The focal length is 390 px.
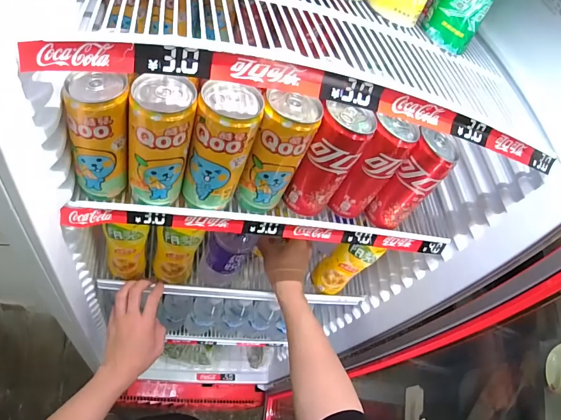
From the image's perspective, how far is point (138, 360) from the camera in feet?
1.697

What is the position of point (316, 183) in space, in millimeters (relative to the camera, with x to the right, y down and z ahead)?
(40, -29, 432)

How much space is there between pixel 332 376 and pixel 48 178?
0.425 meters

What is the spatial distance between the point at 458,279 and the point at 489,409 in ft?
4.460

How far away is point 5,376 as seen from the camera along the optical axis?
1151 millimetres

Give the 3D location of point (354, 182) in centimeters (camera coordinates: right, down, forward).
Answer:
(8.5, -3.2, 43.8)

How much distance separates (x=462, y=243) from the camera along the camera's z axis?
20.42 inches

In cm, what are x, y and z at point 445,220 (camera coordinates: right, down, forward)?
(25.2, 0.8, 55.4)

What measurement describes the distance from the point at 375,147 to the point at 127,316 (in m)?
0.417

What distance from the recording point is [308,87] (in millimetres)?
267

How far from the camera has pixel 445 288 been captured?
22.07 inches

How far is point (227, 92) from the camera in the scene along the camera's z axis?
0.324 meters

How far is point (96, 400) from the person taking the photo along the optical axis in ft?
1.433

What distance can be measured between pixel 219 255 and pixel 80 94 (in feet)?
1.084

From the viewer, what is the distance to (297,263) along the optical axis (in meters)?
0.629

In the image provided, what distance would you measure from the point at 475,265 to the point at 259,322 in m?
0.545

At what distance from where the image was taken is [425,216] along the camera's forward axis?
1.802ft

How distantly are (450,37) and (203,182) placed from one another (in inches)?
12.51
